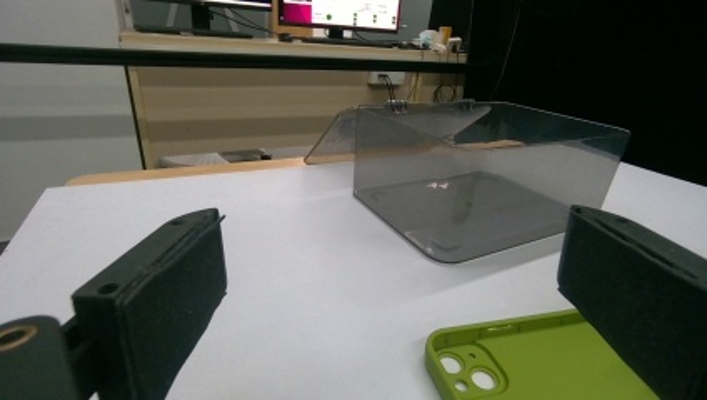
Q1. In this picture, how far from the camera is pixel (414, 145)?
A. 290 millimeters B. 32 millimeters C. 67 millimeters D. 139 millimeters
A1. A.

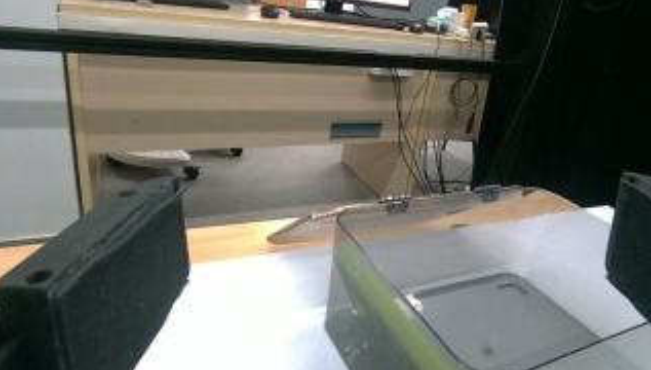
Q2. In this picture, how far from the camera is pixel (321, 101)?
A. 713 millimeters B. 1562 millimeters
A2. B.

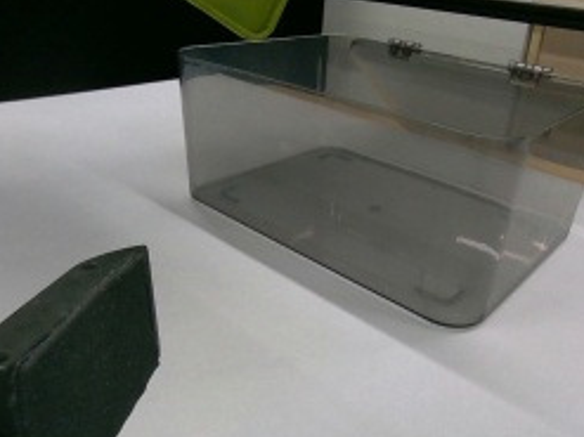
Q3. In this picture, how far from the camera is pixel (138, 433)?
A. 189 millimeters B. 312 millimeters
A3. A.

